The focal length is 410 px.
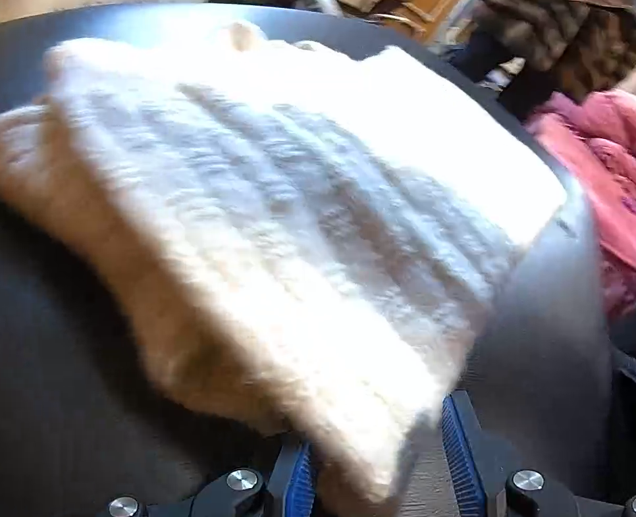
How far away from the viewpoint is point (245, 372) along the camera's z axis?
0.344ft

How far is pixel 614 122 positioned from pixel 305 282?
176.0cm

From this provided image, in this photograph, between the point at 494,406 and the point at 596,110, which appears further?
the point at 596,110

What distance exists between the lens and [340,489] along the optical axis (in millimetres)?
101

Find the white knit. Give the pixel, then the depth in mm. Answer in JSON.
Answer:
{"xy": [259, 230], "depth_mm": 128}

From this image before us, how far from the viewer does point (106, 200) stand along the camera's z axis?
0.379 feet

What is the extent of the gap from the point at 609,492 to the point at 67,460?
0.953 feet

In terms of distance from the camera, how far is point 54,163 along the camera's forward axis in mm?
123

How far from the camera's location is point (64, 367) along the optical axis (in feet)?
0.359

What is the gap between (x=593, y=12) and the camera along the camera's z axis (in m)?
0.721

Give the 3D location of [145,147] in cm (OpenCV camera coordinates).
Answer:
(-5.9, -3.8, 12.6)

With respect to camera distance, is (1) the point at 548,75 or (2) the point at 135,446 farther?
(1) the point at 548,75

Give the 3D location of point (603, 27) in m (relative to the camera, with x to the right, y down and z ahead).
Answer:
(0.693, -0.632, 0.735)

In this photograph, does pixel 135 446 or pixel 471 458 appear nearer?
pixel 471 458

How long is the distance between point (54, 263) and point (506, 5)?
1.157 m

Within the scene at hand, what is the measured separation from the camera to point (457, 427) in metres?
0.094

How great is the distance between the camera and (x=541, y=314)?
0.263 meters

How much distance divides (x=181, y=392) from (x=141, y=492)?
1.35 inches
